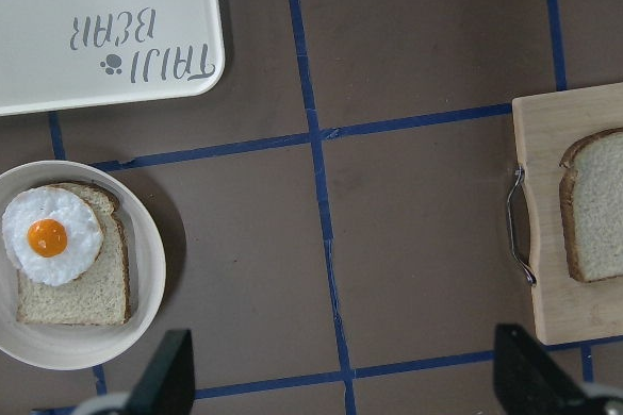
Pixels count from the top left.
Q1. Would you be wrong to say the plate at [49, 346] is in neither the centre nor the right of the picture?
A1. no

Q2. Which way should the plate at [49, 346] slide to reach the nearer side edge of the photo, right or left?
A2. left

